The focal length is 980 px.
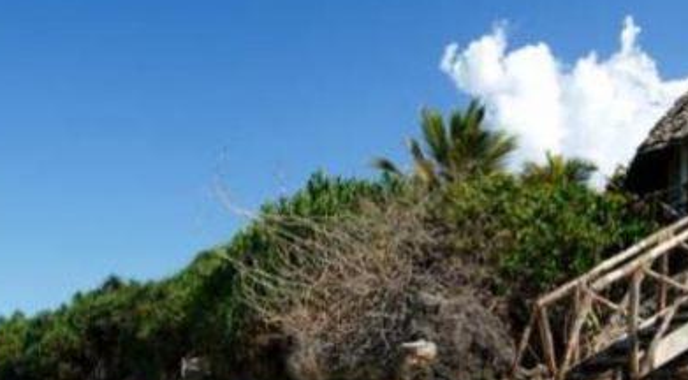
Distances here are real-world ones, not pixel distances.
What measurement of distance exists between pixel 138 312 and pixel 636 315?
98.6 ft

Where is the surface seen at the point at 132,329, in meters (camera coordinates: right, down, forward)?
(-7.53, 5.07, 36.26)

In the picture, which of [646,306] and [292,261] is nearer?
[646,306]

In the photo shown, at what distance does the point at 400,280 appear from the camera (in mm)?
14149

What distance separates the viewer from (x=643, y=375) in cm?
727

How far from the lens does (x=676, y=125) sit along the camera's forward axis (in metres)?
15.3

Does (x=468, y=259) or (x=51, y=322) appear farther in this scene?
(x=51, y=322)

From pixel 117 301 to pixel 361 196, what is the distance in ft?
69.3

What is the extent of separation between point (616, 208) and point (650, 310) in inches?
171

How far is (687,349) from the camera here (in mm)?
7543

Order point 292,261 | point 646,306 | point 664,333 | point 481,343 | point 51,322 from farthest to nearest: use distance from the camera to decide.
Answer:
point 51,322 > point 292,261 > point 481,343 > point 646,306 > point 664,333

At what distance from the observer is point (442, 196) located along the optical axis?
603 inches

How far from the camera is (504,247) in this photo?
13.5 meters

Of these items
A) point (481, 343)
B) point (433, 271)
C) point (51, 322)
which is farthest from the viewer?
point (51, 322)

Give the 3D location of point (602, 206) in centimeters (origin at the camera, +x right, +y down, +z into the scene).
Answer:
(376, 23, 1398)

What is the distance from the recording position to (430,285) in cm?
1368

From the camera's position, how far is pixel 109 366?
38.8 meters

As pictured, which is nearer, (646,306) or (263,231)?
(646,306)

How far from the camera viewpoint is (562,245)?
13.2m

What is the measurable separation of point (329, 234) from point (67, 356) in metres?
27.0

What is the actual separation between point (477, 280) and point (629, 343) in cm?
611

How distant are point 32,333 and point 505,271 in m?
35.7

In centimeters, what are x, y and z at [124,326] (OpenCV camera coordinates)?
(-796, 502, 3686)
